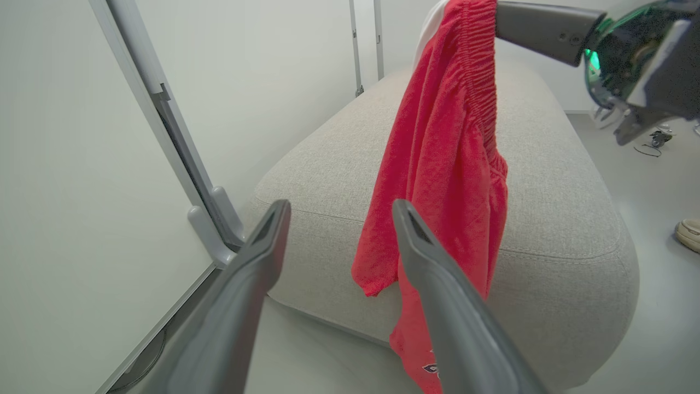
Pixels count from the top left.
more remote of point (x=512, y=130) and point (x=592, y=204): point (x=512, y=130)
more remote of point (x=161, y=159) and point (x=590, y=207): point (x=161, y=159)
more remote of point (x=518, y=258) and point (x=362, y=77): point (x=362, y=77)
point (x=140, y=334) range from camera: 52.1 centimetres
